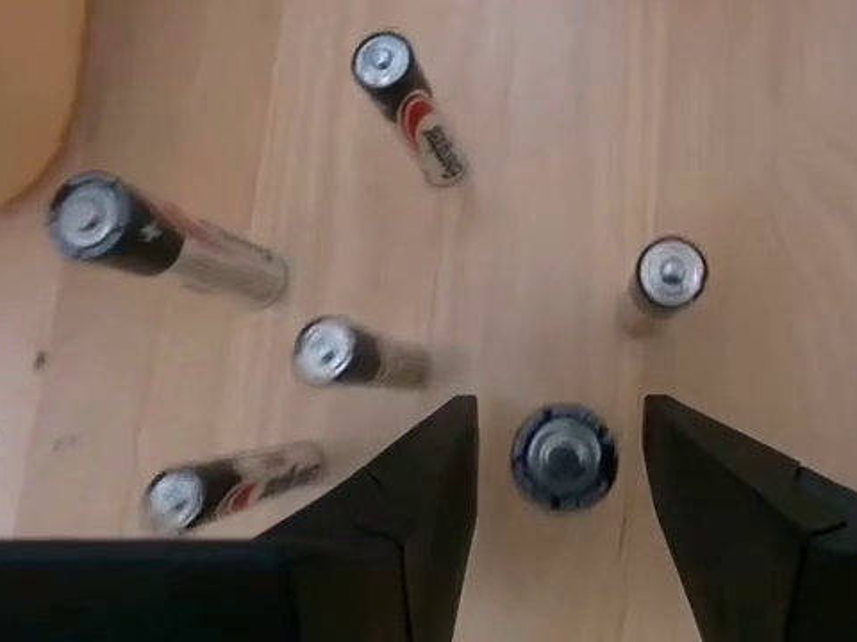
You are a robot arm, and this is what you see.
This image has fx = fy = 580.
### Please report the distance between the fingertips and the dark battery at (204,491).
~6.1 centimeters

